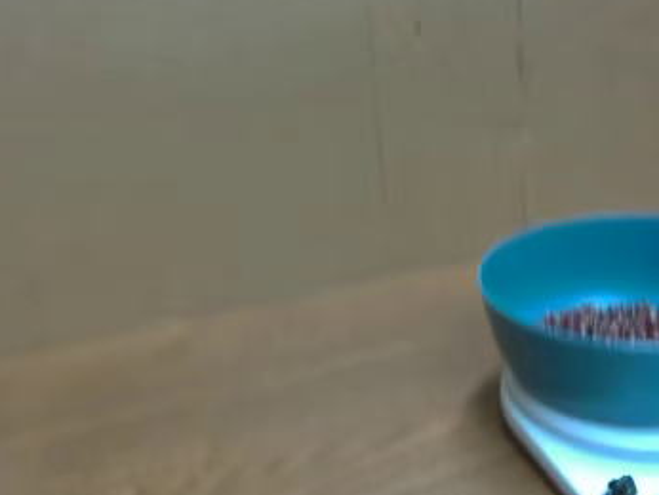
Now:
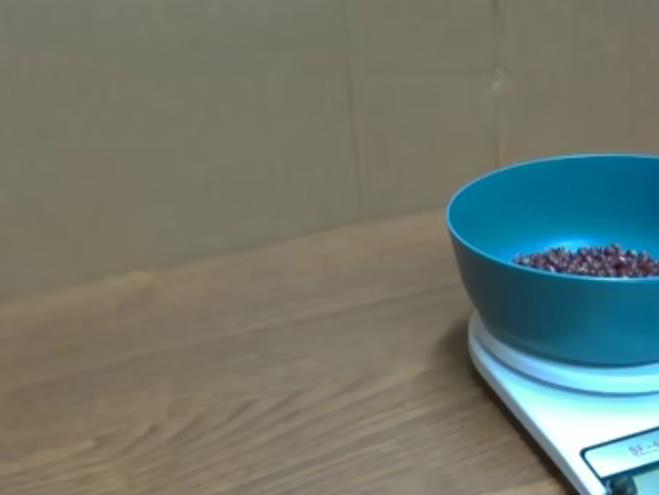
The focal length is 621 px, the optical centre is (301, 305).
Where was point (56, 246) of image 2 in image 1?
[97, 298]
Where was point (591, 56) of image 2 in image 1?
[616, 113]
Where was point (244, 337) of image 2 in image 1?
[279, 390]
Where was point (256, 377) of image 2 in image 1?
[291, 431]
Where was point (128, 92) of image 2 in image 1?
[169, 153]
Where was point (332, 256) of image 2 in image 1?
[363, 308]
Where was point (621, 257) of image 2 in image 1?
[652, 315]
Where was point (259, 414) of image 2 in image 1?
[295, 468]
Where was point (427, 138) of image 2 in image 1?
[456, 193]
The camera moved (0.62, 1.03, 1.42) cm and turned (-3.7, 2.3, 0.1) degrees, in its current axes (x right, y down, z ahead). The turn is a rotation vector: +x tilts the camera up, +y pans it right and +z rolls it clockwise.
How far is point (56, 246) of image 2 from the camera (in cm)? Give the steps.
Match in image 1: (97, 298)
Lens distortion: small
Without the rotation = (97, 298) rotated by (3.7, -2.3, -0.1) degrees = (68, 258)
Shift in x = 68 - 56 = 12 px
Pixels from centre = 68 - 301 = -233 px
Depth = (focal length · move right - pixels from centre · move ahead) / shift = (621 · 0.62 - (-233) · 1.42) / 12 = (385.02 - (-330.86)) / 12 = 715.88 / 12 = 59.7 cm
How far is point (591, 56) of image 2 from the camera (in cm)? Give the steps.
Match in image 1: (616, 113)
Lens distortion: small
Without the rotation = (616, 113) rotated by (3.7, -2.3, -0.1) degrees = (591, 72)
Shift in y = 72 - 56 = 16 px
Pixels from centre = 72 - 305 = -233 px
Depth = (focal length · move down - pixels from centre · move ahead) / shift = (621 · 1.03 - (-233) · 1.42) / 16 = (639.63 - (-330.86)) / 16 = 970.49 / 16 = 60.7 cm
